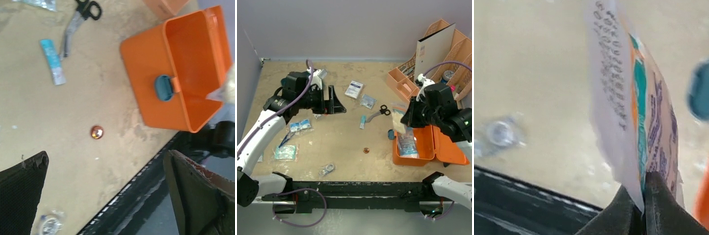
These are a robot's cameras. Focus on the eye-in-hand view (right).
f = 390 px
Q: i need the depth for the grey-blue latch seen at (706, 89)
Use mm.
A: Depth: 293 millimeters.
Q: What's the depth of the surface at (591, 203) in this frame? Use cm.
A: I'd say 48 centimeters.
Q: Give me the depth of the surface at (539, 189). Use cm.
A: Estimated at 52 centimeters.
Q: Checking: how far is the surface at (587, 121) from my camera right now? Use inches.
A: Estimated at 19 inches.
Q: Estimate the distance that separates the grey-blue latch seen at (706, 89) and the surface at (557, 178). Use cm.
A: My estimate is 26 centimeters.
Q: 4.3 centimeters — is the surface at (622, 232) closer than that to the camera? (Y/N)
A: N
